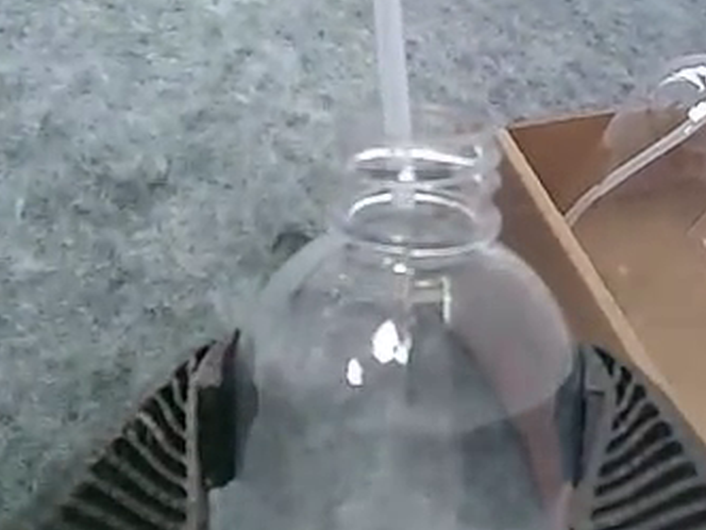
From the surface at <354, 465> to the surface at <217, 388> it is 1.9 centimeters.
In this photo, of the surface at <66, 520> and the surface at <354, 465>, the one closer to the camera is the surface at <66, 520>.
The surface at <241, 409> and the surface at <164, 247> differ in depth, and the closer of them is the surface at <241, 409>.
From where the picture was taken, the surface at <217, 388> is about 12.0 centimeters away.
